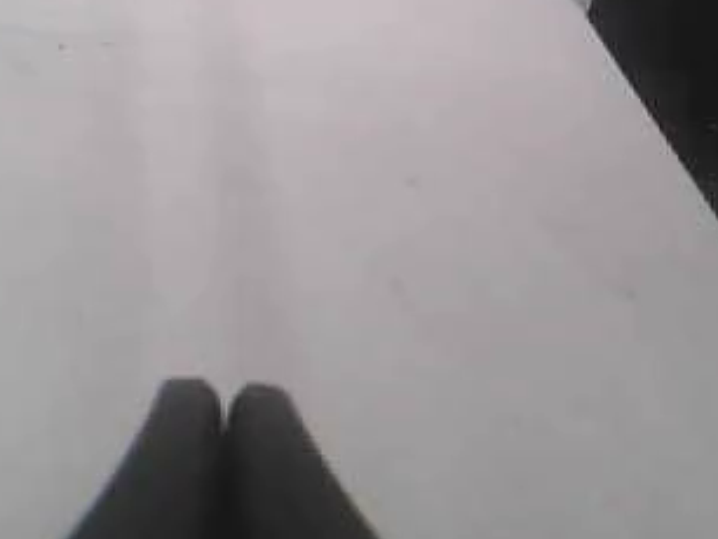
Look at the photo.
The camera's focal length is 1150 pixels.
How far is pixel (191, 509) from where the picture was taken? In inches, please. 3.6 inches, roughly.
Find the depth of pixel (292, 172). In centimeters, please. Pixel (292, 172) sits about 43.2 centimeters away.
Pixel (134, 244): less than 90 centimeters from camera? Yes.
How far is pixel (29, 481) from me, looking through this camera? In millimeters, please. Close to 300 millimeters.
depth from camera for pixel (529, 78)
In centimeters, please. Its depth is about 52.8 centimeters.
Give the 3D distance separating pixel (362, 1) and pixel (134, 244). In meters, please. Best guess: 0.228 meters.
